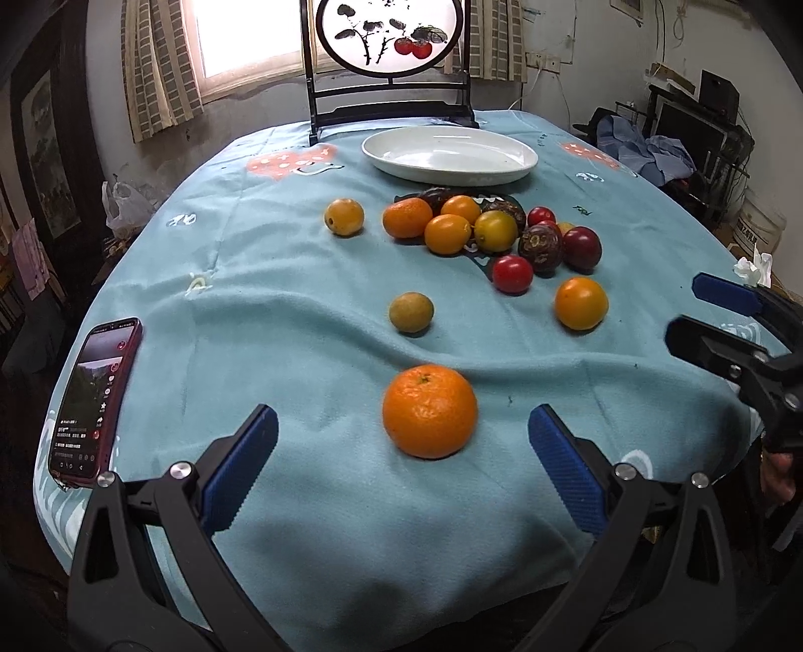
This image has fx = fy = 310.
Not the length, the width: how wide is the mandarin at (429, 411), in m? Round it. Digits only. 0.04
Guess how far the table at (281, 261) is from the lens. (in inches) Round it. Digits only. 10
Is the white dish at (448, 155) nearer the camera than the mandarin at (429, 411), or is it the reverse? mandarin
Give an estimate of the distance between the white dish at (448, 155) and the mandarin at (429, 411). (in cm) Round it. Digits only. 43
